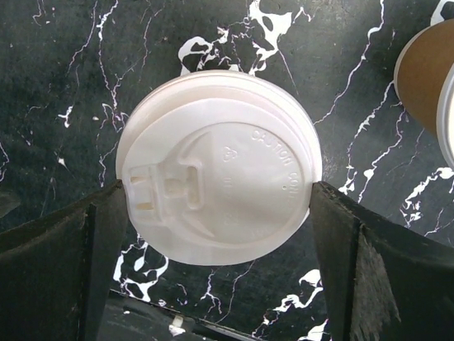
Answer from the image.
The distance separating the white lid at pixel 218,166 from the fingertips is 0.6 in.
